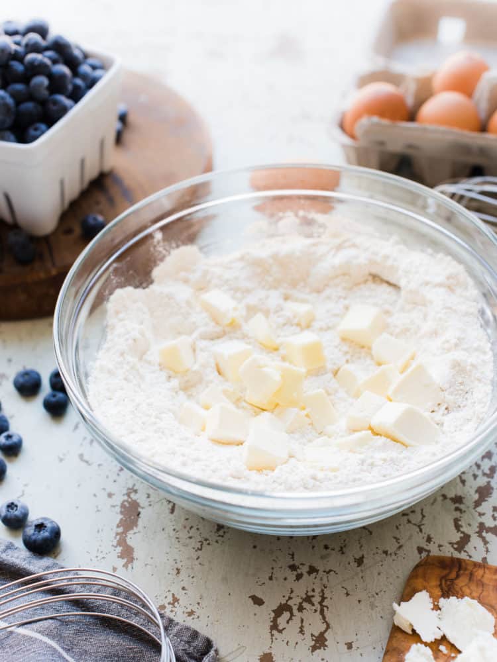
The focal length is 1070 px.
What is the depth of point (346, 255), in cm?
61.2
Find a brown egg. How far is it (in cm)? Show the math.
Position in the image: (376, 105)
Opposite edges: (343, 116), (403, 96)
Span in pixels = √((403 - 343)² + (116 - 96)²) = 63 px
Real span ≈ 4.2 cm
Depth = focal length · real span / span in pixels = 1070 · 4.2 / 63 = 71.3 cm
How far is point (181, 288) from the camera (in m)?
0.607
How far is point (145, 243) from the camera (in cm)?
62.3
